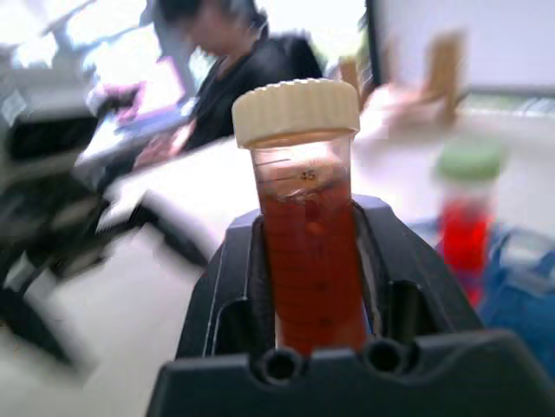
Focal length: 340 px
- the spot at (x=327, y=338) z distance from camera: 3.6 in
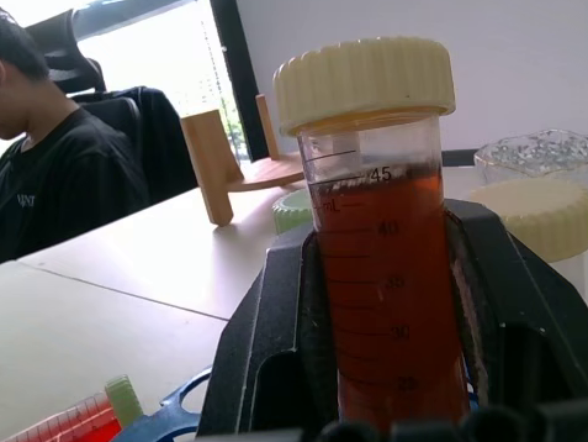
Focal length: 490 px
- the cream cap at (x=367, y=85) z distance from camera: 3.0 in
